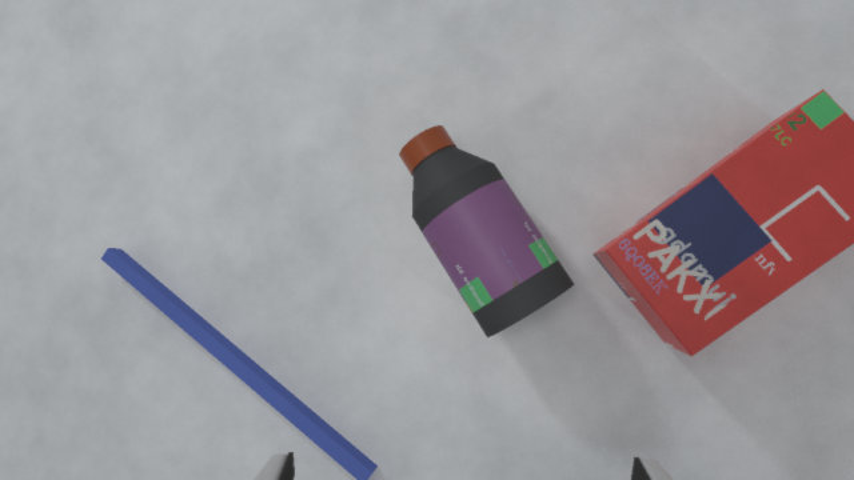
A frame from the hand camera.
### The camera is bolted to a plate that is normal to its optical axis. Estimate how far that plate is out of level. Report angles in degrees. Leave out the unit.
11

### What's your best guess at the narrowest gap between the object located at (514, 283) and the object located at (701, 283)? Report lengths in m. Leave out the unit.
0.019

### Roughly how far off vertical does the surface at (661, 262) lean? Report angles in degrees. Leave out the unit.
90

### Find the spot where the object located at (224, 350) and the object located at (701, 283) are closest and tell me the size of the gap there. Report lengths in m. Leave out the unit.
0.177

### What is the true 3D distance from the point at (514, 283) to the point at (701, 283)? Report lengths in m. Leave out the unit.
0.085

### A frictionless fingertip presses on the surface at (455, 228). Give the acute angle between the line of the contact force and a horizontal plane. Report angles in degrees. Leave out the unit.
71

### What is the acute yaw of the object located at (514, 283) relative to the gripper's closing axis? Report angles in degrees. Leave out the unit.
57

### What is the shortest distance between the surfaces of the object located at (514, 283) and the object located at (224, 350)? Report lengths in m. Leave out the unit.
0.106

